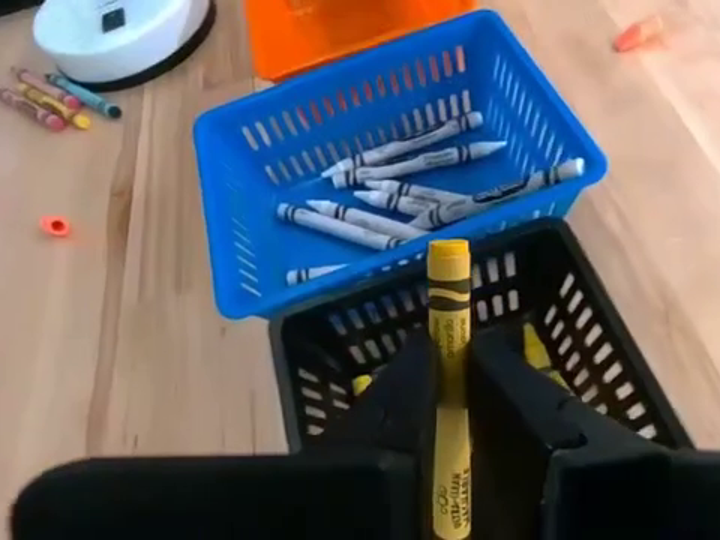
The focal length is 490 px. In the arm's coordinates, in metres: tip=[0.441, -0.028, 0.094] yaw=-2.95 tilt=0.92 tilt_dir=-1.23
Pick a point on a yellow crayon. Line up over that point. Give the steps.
Yellow crayon: pixel (447, 323)
Going straight down, the gripper lands at: (458, 352)
Error right in the image ≈ -0.002 m
Error up in the image ≈ 0.002 m
Image right, in the arm's axes = (cos(yaw), sin(yaw)) = (cos(-2.95), sin(-2.95)) = (-0.982, -0.190)
Image up, in the arm's axes = (-sin(yaw), cos(yaw)) = (0.190, -0.982)
Move = error right · image right + error up · image up = -0.002 · (-0.982, -0.190) + 0.002 · (0.190, -0.982) = (0.002, -0.002) m
New position = tip + move = (0.441, -0.028) + (0.002, -0.002) = (0.443, -0.030) m
Length of the move = √(0.002² + (-0.002)²) = 0.003 m
Lined up before moving (within 0.02 m)? 0.003 < 0.02, so yes
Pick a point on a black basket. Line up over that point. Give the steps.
Black basket: pixel (590, 353)
Going straight down, the gripper lands at: (458, 352)
Error right in the image ≈ 0.040 m
Error up in the image ≈ 0.023 m
Image right, in the arm's axes = (cos(yaw), sin(yaw)) = (cos(-2.95), sin(-2.95)) = (-0.982, -0.190)
Image up, in the arm's axes = (-sin(yaw), cos(yaw)) = (0.190, -0.982)
Move = error right · image right + error up · image up = 0.040 · (-0.982, -0.190) + 0.023 · (0.190, -0.982) = (-0.035, -0.030) m
New position = tip + move = (0.441, -0.028) + (-0.035, -0.030) = (0.406, -0.058) m
Length of the move = √((-0.035)² + (-0.030)²) = 0.046 m
Lined up before moving (within 0.02 m)? 0.046 ≥ 0.02, so no
